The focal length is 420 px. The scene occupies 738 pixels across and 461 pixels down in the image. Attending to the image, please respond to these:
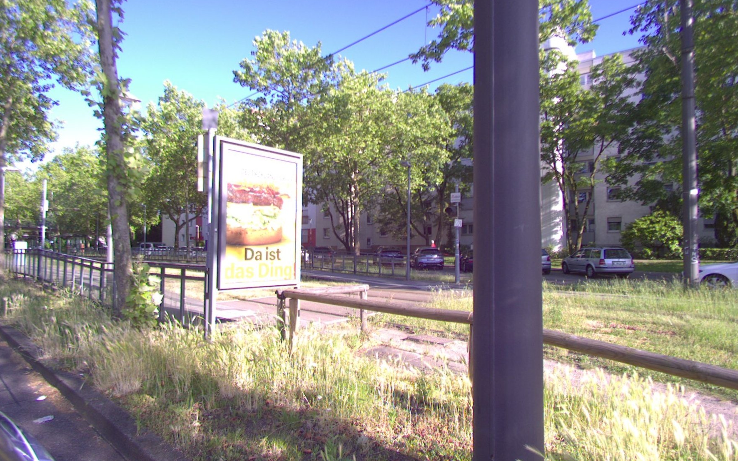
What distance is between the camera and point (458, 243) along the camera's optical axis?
4701cm

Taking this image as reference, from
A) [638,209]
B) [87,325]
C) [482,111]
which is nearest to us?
[482,111]

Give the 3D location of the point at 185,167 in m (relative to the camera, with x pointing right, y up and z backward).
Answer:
(-13.72, 4.56, -30.62)

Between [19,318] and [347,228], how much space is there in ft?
127

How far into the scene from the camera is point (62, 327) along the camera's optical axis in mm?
6696

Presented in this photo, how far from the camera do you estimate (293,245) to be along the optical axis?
614cm

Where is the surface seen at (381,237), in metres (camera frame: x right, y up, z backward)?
(1.49, -0.88, -53.22)

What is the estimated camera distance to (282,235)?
5.98m

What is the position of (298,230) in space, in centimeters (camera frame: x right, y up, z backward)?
(-106, 0, -622)

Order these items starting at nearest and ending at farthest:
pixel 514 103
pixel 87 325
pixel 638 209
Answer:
pixel 514 103
pixel 87 325
pixel 638 209

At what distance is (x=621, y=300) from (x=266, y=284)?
28.0ft

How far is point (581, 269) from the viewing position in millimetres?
21069

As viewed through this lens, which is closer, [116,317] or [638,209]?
[116,317]

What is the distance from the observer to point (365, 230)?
52.9m

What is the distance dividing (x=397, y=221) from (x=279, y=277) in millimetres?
35968

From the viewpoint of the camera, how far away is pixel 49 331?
21.1ft

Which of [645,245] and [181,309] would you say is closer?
[181,309]

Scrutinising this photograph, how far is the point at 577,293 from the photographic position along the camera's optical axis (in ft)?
34.9

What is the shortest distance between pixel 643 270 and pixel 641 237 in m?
11.8

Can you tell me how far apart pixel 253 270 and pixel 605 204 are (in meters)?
40.9

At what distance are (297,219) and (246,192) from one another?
0.93 metres

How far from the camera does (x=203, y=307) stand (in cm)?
888

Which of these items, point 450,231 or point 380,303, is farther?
point 450,231
